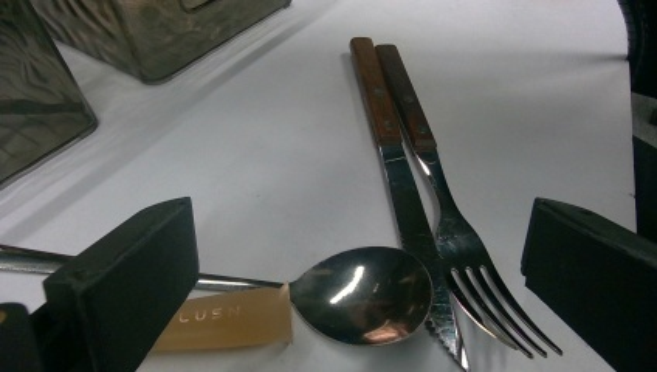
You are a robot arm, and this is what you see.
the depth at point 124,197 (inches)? approximately 6.0 inches
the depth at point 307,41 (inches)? approximately 9.8 inches
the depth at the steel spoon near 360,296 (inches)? approximately 4.7 inches
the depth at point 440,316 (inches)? approximately 4.9 inches
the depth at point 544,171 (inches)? approximately 7.2 inches
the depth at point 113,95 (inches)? approximately 7.6 inches
